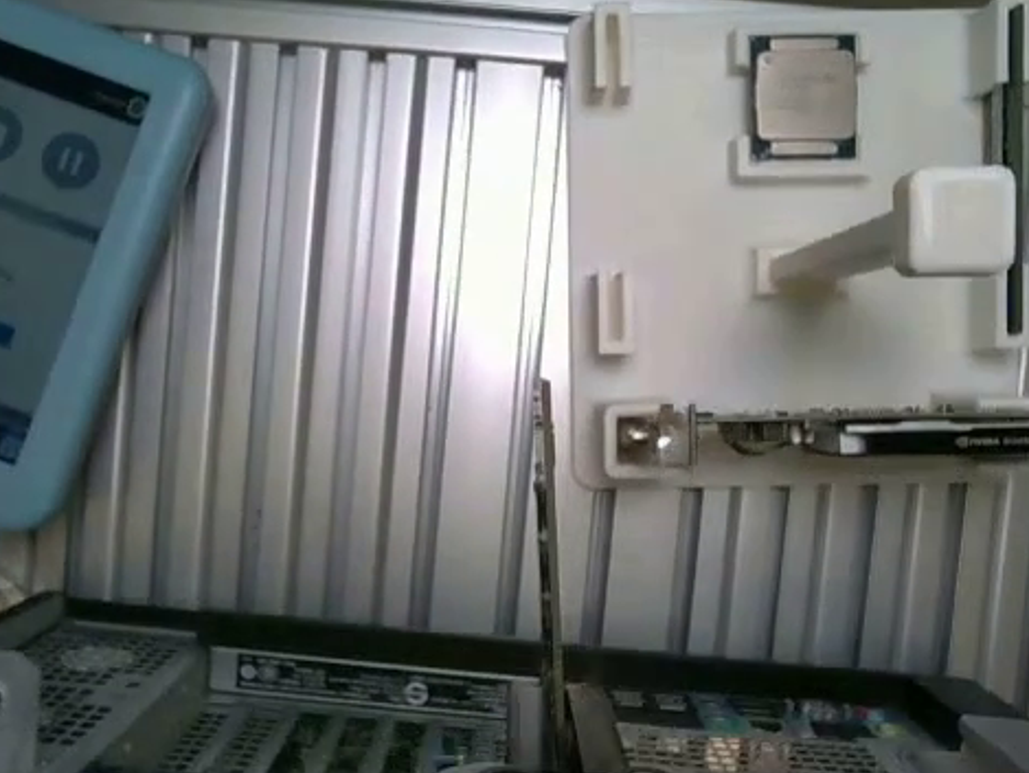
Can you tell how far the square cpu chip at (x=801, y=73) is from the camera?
Maybe 36.3 cm.
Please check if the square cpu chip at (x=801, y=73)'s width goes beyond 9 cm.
Nope.
